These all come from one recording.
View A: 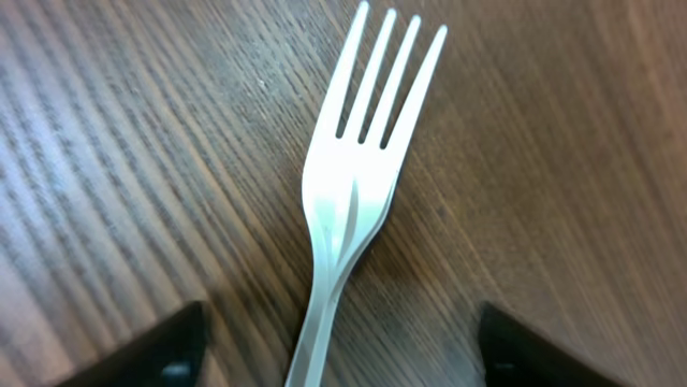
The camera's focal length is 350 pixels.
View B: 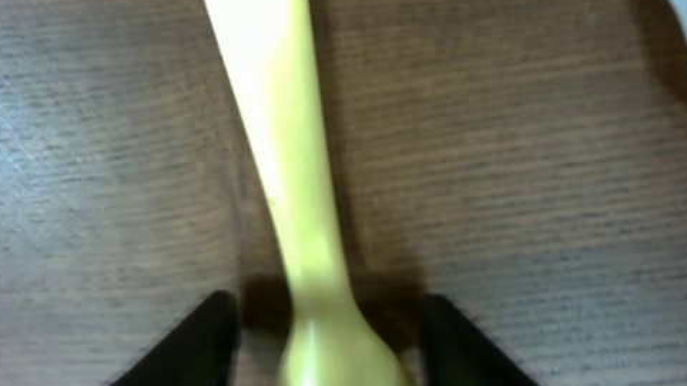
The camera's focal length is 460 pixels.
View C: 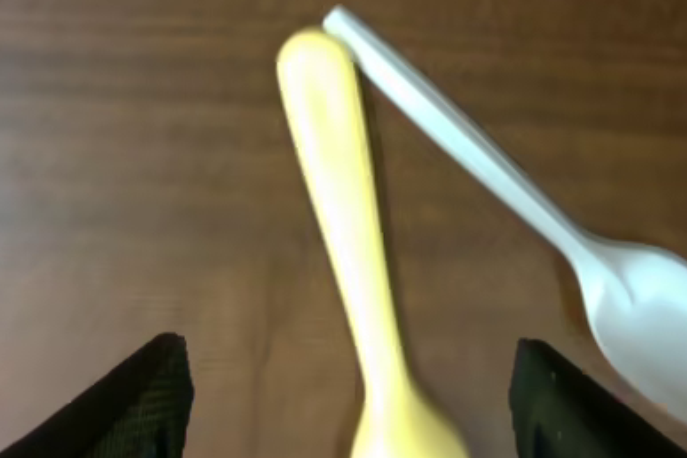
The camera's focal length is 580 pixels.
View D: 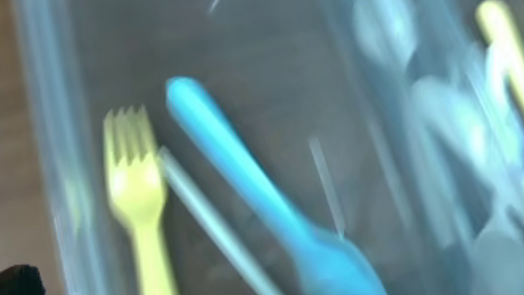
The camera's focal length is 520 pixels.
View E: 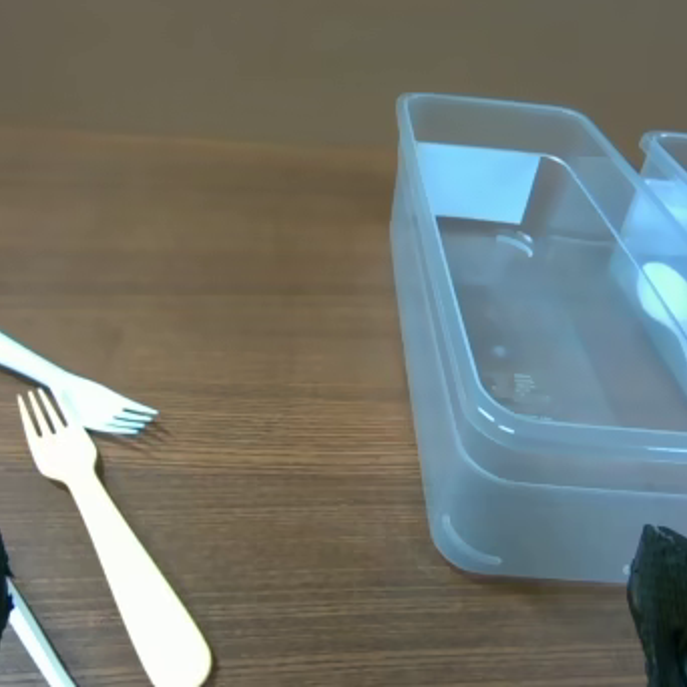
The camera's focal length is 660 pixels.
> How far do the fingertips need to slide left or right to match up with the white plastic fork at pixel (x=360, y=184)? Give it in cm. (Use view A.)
right by 0.6
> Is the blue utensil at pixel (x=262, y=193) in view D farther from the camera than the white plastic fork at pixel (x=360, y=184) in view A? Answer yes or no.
Yes.
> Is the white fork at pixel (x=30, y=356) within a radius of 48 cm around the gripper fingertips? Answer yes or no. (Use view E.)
Yes.
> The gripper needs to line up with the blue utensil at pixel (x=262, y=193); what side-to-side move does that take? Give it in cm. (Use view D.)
left by 1.6
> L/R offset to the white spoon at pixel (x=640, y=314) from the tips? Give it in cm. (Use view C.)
right by 8.5
